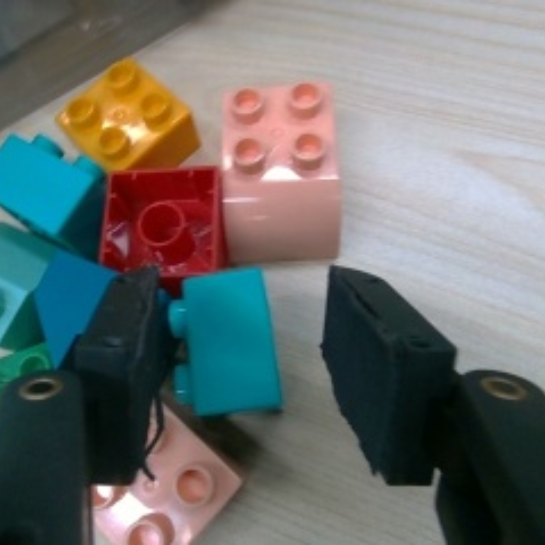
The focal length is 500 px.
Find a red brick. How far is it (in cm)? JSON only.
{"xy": [162, 228], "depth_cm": 13.9}
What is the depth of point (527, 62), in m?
0.154
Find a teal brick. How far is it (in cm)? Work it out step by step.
Position in the image: (228, 339)
Edge pixels: (213, 274), (231, 412)
Size in pixels = √((231 - 213)² + (412 - 274)²) = 139 px
Physical size ≈ 3.1 cm
Distance from the camera = focal length × physical size / size in pixels = 500 × 3.1 / 139 = 11.2 cm
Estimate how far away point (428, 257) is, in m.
0.142
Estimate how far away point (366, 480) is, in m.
0.128
